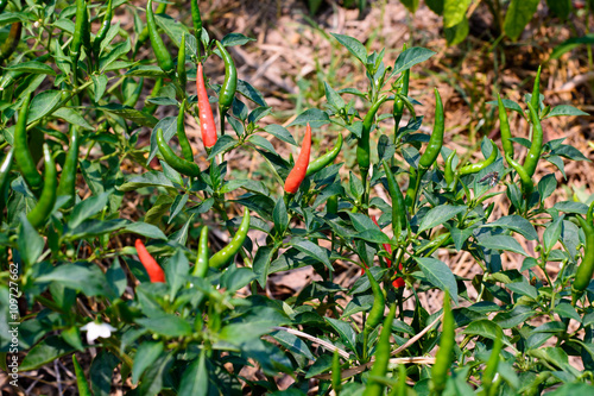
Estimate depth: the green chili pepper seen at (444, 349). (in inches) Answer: Approx. 17.7 in
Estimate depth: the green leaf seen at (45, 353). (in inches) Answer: Approx. 18.9 in
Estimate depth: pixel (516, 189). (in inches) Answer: Approx. 22.3 in
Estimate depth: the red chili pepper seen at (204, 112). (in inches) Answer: Approx. 22.3 in
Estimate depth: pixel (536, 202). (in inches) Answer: Approx. 23.1 in
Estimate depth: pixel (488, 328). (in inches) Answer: Approx. 20.3 in
